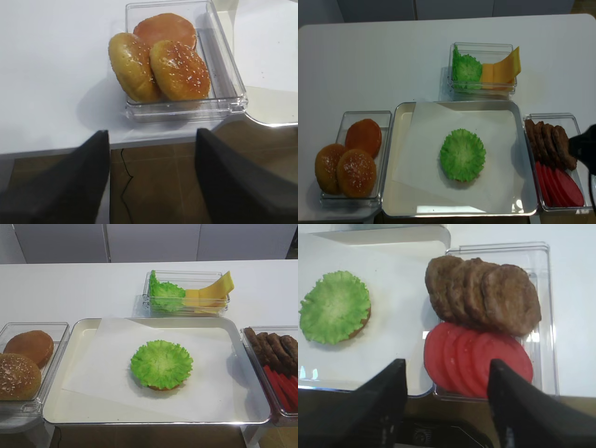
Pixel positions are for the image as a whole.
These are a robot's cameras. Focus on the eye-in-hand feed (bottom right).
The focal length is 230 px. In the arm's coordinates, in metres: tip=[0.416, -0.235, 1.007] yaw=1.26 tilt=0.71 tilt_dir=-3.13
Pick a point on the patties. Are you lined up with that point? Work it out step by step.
Patties: at (486, 295)
Going straight down, the gripper lands at: (479, 386)
Error right in the image ≈ 0.013 m
Error up in the image ≈ 0.099 m
Image right, in the arm's axes = (cos(yaw), sin(yaw)) = (cos(1.26), sin(1.26)) = (0.306, 0.952)
Image up, in the arm's axes = (-sin(yaw), cos(yaw)) = (-0.952, 0.306)
Move = error right * image right + error up * image up = 0.013 * (0.306, 0.952) + 0.099 * (-0.952, 0.306) = (-0.090, 0.043) m
Goal = tip + move = (0.416, -0.235) + (-0.090, 0.043) = (0.326, -0.192) m
Length of the move = sqrt((-0.090)^2 + 0.043^2) = 0.100 m
Lined up (within 0.02 m)? 0.100 >= 0.02, so no
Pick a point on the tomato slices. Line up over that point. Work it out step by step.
Tomato slices: at (477, 364)
Going straight down, the gripper lands at: (479, 386)
Error right in the image ≈ 0.000 m
Error up in the image ≈ 0.023 m
Image right, in the arm's axes = (cos(yaw), sin(yaw)) = (cos(1.26), sin(1.26)) = (0.306, 0.952)
Image up, in the arm's axes = (-sin(yaw), cos(yaw)) = (-0.952, 0.306)
Move = error right * image right + error up * image up = 0.000 * (0.306, 0.952) + 0.023 * (-0.952, 0.306) = (-0.022, 0.007) m
Goal = tip + move = (0.416, -0.235) + (-0.022, 0.007) = (0.394, -0.228) m
Length of the move = sqrt((-0.022)^2 + 0.007^2) = 0.023 m
Lined up before the move (within 0.02 m)? 0.023 >= 0.02, so no
